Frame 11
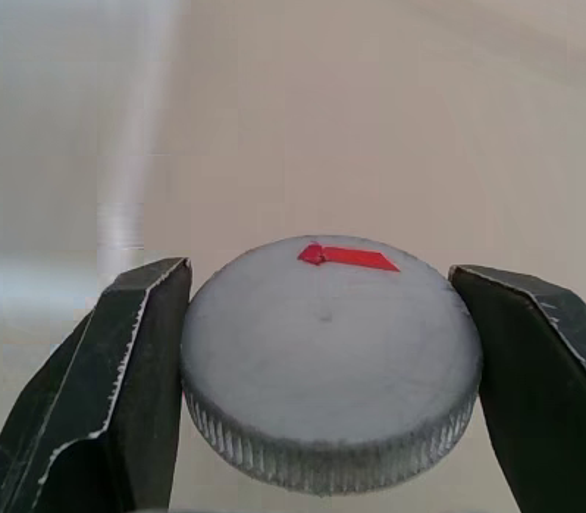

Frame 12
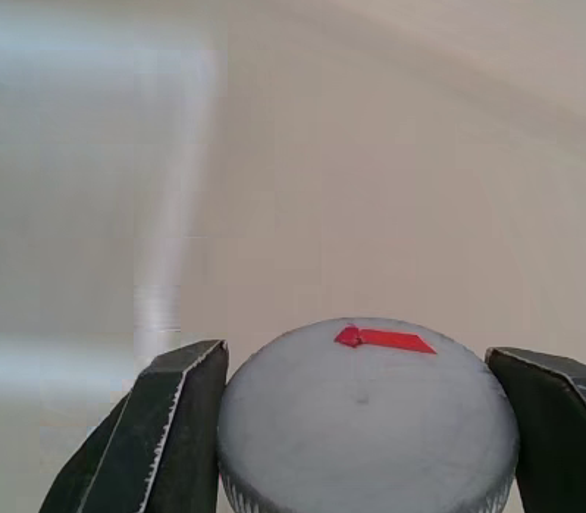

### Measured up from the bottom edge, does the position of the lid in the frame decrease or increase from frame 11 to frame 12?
decrease

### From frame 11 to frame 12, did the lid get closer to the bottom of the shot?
yes

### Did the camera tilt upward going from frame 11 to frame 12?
yes

